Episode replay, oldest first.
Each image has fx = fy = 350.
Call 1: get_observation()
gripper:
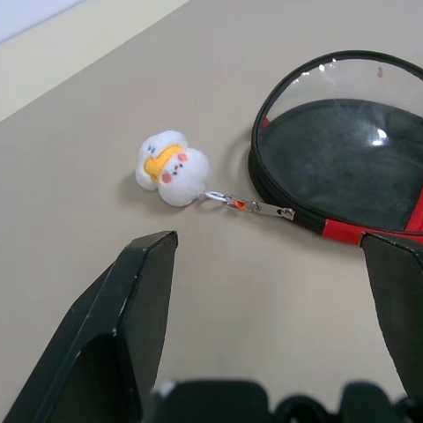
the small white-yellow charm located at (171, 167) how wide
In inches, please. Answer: 2.2 inches
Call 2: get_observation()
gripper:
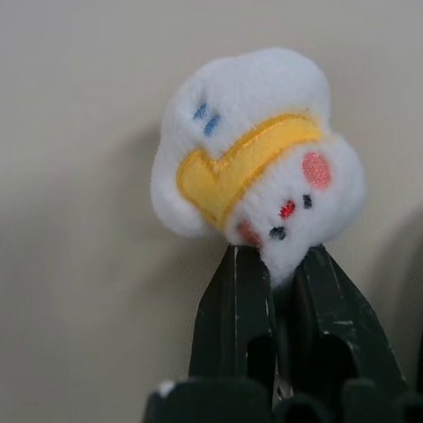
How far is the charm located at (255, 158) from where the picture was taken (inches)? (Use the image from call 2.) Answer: 2.9 inches
